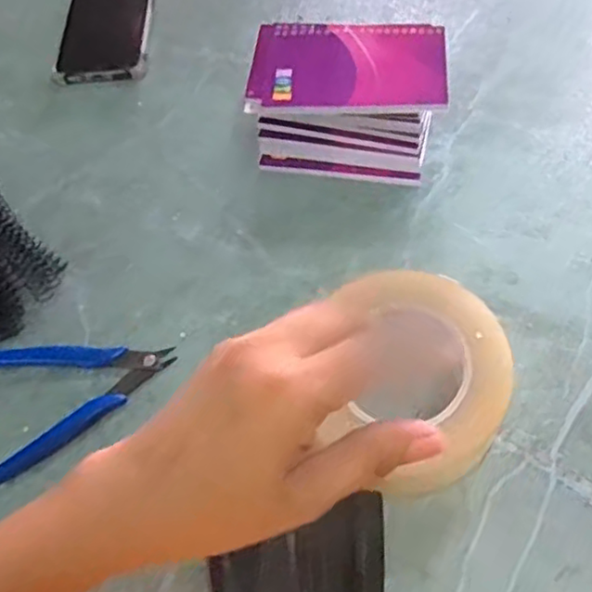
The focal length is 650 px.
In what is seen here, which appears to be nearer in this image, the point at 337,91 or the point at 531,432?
the point at 531,432

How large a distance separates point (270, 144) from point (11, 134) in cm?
24.8

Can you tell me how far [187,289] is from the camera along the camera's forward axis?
48.8 centimetres

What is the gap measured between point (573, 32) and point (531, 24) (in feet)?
0.13

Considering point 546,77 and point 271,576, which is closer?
point 271,576

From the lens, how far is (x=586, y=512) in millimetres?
372

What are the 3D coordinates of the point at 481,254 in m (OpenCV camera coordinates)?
(0.139, -0.031, 0.469)

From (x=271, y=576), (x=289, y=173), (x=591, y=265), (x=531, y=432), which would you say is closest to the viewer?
(x=271, y=576)

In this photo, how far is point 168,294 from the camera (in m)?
0.49

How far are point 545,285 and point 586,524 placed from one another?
0.543 feet

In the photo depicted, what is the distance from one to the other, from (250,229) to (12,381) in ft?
0.64

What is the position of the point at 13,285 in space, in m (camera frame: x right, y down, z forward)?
(-0.205, -0.008, 0.509)

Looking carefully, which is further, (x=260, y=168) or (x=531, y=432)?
(x=260, y=168)

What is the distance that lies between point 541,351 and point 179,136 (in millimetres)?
347

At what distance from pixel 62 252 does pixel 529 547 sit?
1.291 feet

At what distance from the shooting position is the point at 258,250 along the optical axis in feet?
1.64

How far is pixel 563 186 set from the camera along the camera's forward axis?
0.49 metres

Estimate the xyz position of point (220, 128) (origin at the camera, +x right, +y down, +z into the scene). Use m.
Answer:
(-0.062, -0.143, 0.567)

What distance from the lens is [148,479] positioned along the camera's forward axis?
225 mm

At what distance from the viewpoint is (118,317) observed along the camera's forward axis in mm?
490

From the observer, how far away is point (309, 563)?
0.36 m

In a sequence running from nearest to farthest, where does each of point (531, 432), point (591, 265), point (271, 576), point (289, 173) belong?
point (271, 576), point (531, 432), point (591, 265), point (289, 173)

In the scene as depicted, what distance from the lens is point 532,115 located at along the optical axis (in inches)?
20.86
